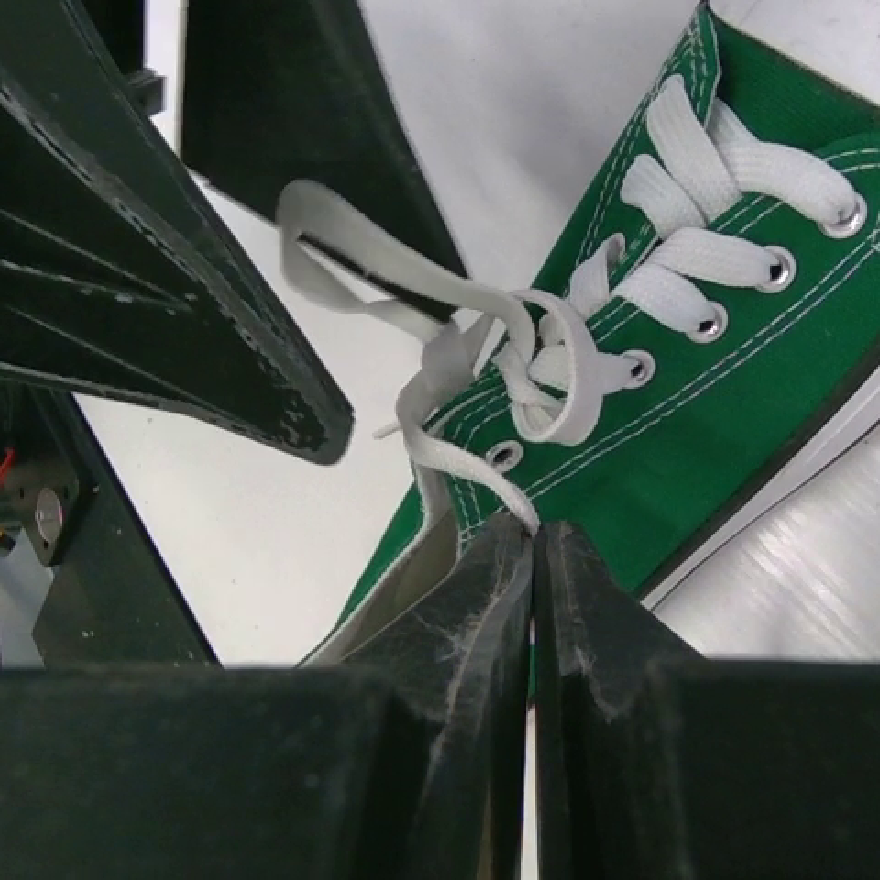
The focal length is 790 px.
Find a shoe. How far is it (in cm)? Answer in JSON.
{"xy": [794, 242], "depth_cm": 16.2}
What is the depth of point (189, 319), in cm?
13.7
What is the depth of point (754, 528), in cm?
21.1
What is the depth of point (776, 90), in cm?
16.1
